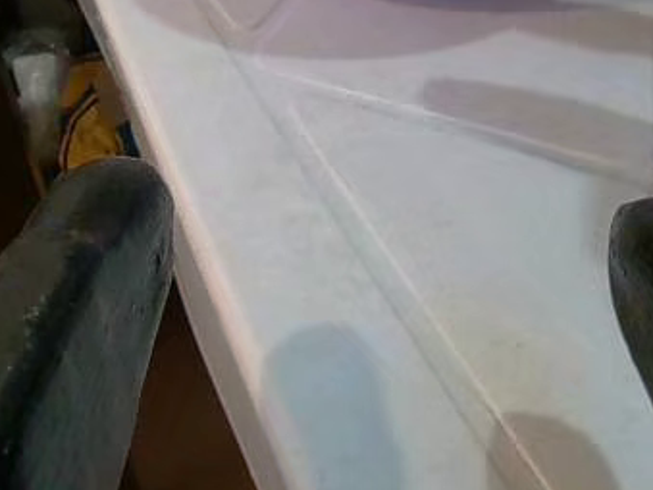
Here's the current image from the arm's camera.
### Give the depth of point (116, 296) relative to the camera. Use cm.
The camera is 8.0 centimetres from point (116, 296).

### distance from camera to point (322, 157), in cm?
17.2 centimetres, roughly.

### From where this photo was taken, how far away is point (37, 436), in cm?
6.2 centimetres from the camera.

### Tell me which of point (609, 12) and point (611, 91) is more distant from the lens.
Point (609, 12) is farther.

